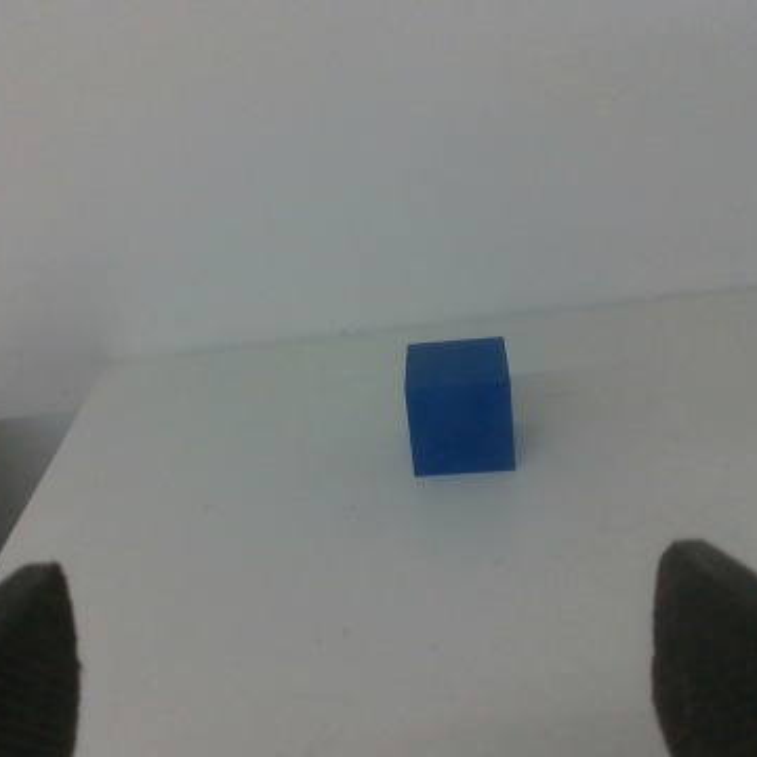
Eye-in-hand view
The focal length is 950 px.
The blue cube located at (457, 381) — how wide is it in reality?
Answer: About 0.048m.
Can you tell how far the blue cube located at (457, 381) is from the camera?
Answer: About 0.449m.
